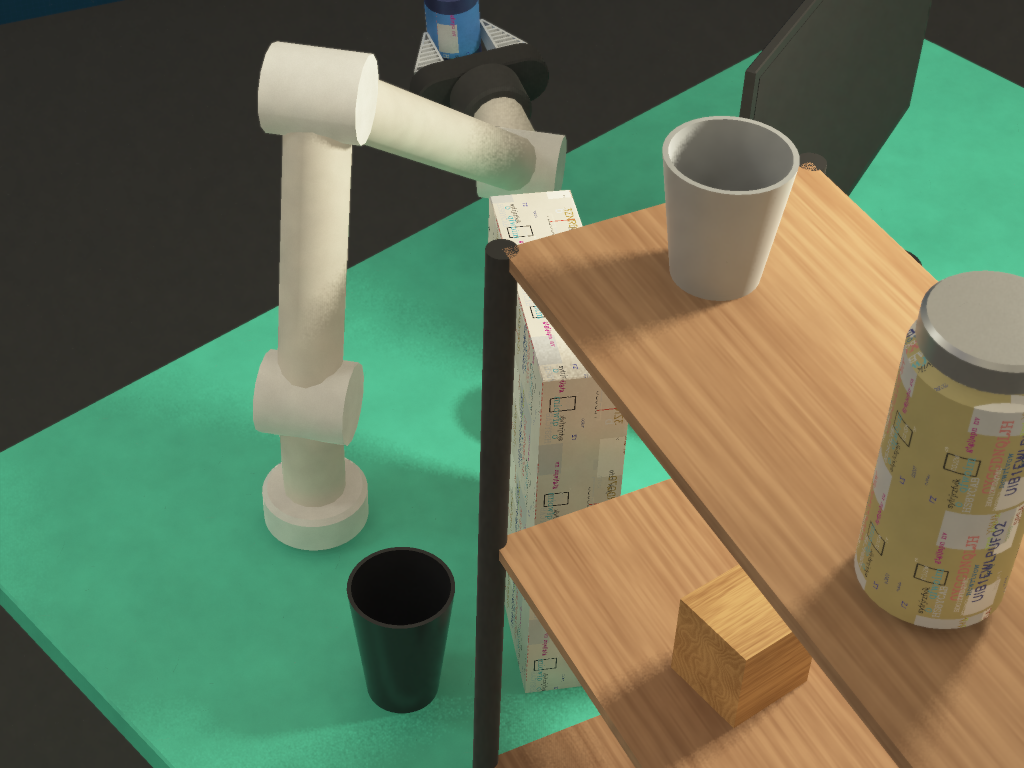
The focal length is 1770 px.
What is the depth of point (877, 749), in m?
0.992
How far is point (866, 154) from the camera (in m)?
1.670
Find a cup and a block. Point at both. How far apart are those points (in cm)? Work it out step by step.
Cup: pixel (401, 599), depth ≈ 129.4 cm
Block: pixel (736, 648), depth ≈ 96.5 cm
Difference in the image plane ≈ 20.4 cm
Depth difference = 129.4 − 96.5 = 32.9 cm
Distance = √(difference in the image plane² + depth difference²) = √(20.4² + 32.9²) = 38.7 cm
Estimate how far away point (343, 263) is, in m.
1.292
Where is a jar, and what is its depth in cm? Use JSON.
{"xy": [951, 459], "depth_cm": 68.9}
